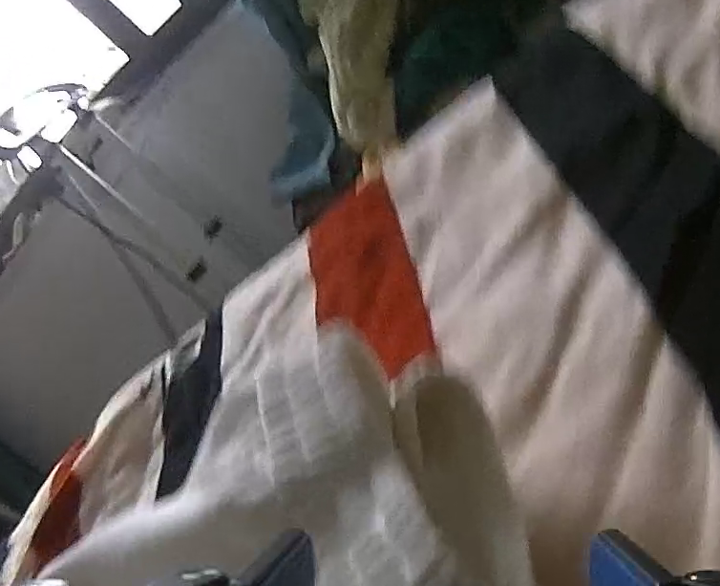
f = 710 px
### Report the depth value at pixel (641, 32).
The camera is 0.48m from pixel (641, 32).

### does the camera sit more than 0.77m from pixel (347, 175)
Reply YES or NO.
YES

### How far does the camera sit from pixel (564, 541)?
About 0.26m.

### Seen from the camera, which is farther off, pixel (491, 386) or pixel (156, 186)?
Pixel (156, 186) is deeper.

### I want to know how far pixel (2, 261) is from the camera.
Roughly 1.85m from the viewpoint.

